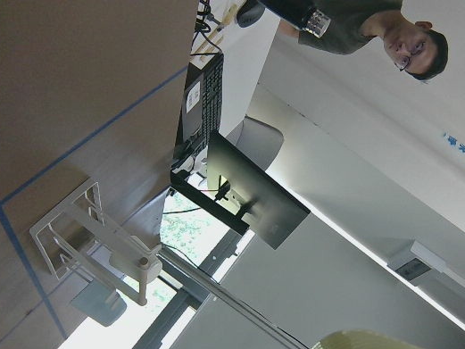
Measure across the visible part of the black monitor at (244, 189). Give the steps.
Physical size ≈ 31.2 cm
Edge pixels: (207, 158), (292, 230)
Size in pixels = √((292 - 207)² + (230 - 158)²) = 111 px
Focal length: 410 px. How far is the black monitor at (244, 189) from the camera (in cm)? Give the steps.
Distance from the camera = focal length · physical size / size in pixels = 410 · 31.2 / 111 = 115.2 cm
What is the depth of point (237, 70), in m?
1.343
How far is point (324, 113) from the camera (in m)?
2.420
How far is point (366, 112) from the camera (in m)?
2.495
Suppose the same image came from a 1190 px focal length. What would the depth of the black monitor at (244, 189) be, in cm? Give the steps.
Distance from the camera = focal length · physical size / size in pixels = 1190 · 31.2 / 111 = 334.5 cm
